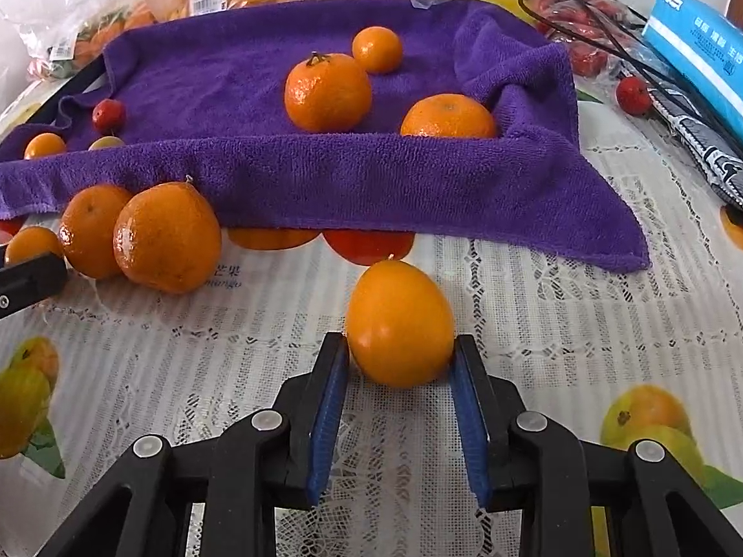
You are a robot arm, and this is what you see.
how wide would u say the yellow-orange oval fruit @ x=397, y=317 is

3.1 cm.

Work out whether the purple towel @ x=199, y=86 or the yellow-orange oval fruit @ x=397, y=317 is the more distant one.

The purple towel.

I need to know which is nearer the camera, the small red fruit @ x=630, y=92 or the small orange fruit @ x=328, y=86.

The small orange fruit.

